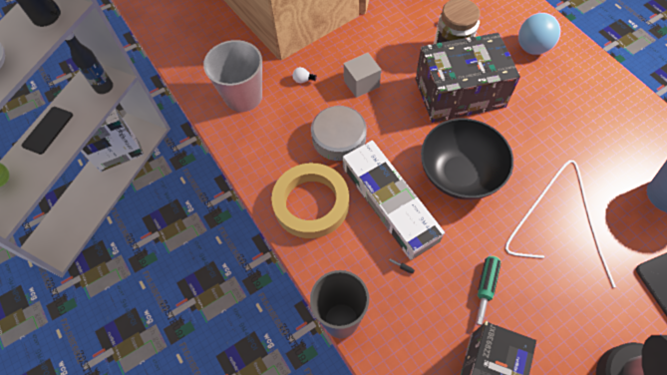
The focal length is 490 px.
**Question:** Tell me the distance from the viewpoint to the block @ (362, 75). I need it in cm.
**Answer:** 78.6

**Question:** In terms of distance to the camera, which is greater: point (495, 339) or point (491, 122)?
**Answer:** point (491, 122)

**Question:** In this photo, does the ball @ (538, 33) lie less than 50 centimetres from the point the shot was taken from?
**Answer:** no

